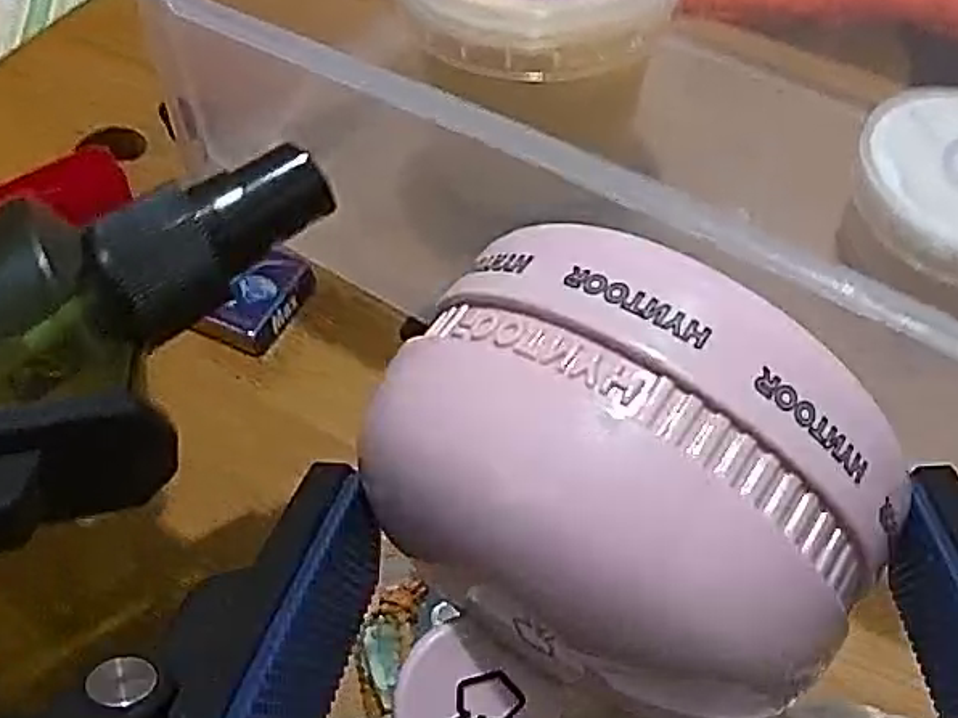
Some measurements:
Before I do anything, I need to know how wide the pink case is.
I'd put it at 5.3 cm.
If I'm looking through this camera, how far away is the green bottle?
11.7 cm.
